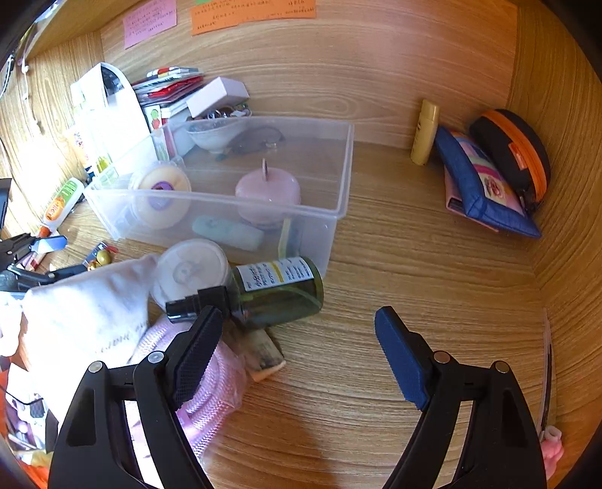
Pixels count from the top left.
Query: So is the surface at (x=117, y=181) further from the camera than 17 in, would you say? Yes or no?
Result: No
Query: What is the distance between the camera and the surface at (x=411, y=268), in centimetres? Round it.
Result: 19
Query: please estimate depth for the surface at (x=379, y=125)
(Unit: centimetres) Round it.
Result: 32
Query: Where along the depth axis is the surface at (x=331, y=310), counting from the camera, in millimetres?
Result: 166
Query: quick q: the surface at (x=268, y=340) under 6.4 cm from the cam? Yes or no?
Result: No
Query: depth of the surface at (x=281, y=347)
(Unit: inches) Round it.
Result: 6
